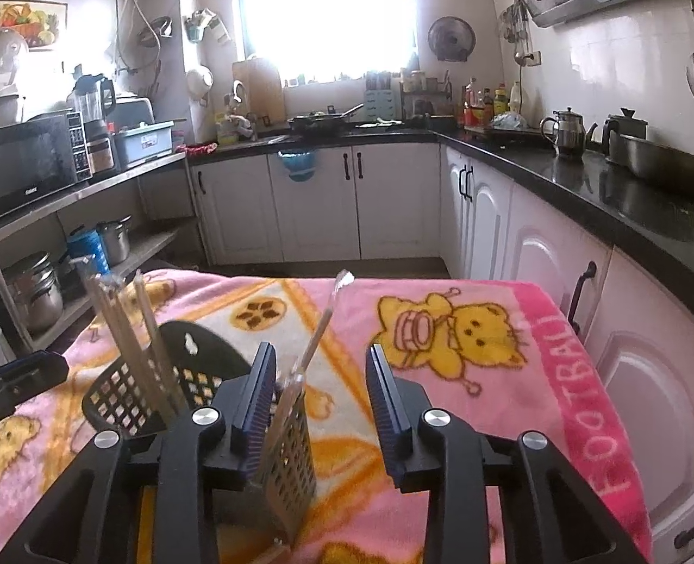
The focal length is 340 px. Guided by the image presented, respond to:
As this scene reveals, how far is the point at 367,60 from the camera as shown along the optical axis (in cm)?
175.3

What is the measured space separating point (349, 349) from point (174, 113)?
1.888 meters

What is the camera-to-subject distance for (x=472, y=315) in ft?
1.524

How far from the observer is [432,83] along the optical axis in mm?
1665

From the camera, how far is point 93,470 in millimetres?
49

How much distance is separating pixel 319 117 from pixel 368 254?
2.415ft

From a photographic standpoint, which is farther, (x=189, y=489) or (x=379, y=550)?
(x=379, y=550)

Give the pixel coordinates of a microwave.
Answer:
(27, 165)

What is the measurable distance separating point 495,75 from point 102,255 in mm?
2238

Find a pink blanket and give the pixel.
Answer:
[487, 317]

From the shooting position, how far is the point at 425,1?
1.452 m

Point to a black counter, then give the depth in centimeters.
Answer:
[595, 181], 48.0 centimeters

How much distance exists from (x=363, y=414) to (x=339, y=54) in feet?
6.934

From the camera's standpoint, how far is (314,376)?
1.259 ft

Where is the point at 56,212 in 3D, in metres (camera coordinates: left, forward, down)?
(1.245, 1.009, -0.296)

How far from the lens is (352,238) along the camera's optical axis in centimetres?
168.4

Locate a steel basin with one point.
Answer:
(661, 160)

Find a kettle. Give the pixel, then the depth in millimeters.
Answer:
(566, 130), 731 millimeters

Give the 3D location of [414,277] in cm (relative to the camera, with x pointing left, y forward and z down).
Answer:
(-33.1, 160.3, -2.2)

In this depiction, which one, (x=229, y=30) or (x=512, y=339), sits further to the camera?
(x=229, y=30)

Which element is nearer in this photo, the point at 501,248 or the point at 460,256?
the point at 501,248

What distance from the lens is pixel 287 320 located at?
49.0 cm
